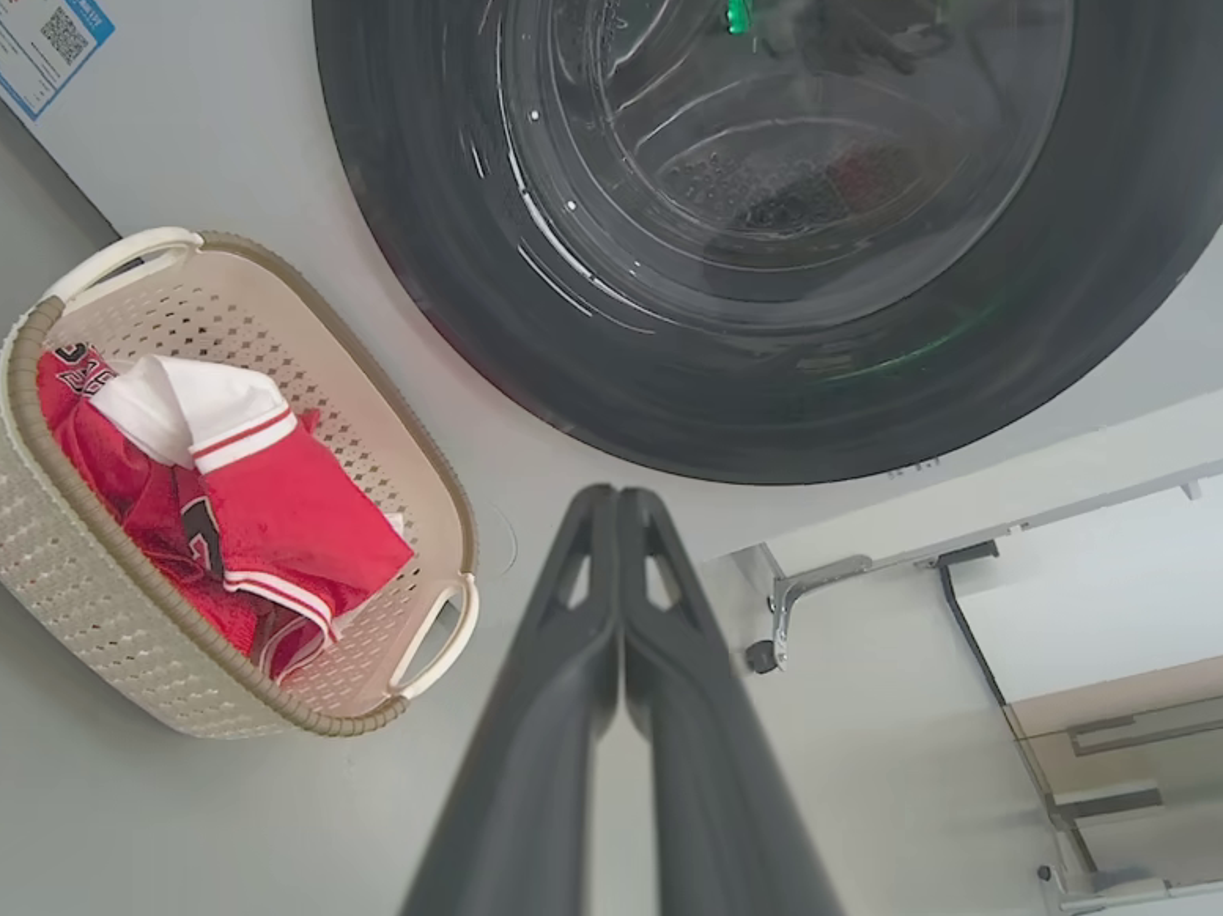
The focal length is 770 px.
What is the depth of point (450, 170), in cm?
45.2
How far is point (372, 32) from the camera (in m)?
0.418
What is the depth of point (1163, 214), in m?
0.379
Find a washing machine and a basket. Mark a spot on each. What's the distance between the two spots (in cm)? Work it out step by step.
Washing machine: pixel (886, 186), depth ~ 45.7 cm
Basket: pixel (269, 323), depth ~ 50.8 cm
Difference across the image ~ 39.9 cm
Depth difference = 50.8 - 45.7 = 5.1 cm
Total distance = sqrt(difference across the image**2 + depth difference**2) = sqrt(39.9**2 + 5.1**2) = 40.2 cm
